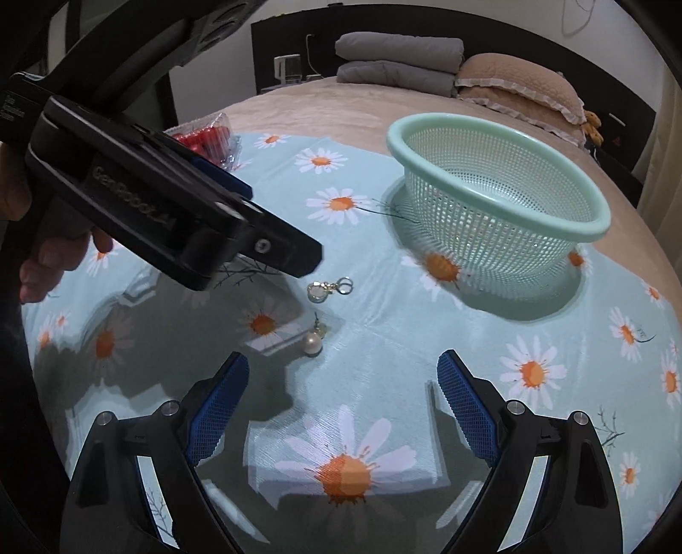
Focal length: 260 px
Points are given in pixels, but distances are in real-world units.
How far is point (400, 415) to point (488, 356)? 6.8 centimeters
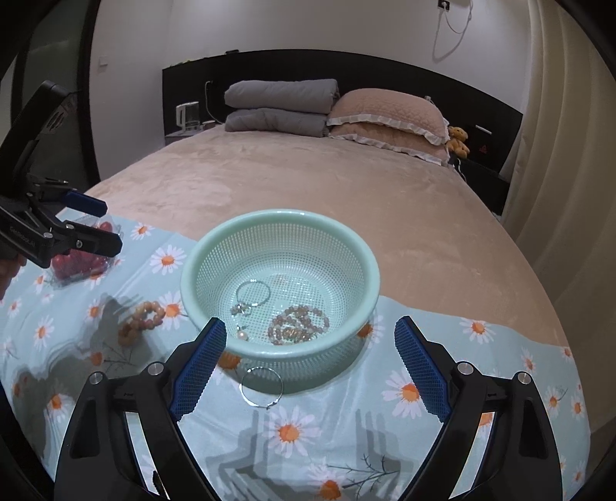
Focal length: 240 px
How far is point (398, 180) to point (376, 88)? 87.5 centimeters
